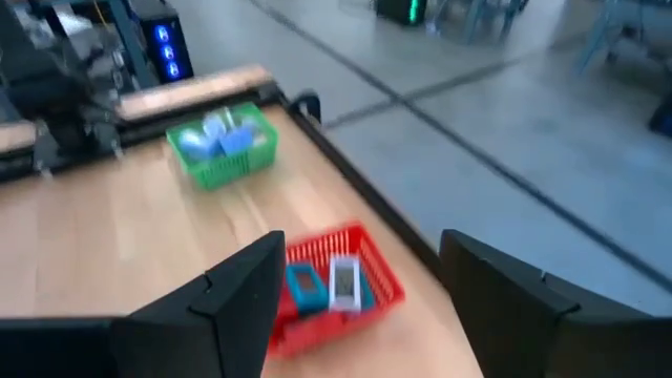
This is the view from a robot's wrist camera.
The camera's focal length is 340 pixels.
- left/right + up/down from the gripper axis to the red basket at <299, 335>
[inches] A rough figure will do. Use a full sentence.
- The in-plane displacement from the gripper axis to the red basket at <299, 335> amounts to 2 in to the left and 8 in down.
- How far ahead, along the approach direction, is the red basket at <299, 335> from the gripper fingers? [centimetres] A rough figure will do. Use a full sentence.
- Along where the gripper points, the separation between its tips and the red basket at <299, 335> is 17 cm.
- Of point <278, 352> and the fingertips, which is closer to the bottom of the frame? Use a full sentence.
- Point <278, 352> is closer to the bottom edge than the fingertips.
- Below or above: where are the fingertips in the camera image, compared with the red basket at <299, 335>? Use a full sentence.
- In the camera image, the fingertips are above the red basket at <299, 335>.
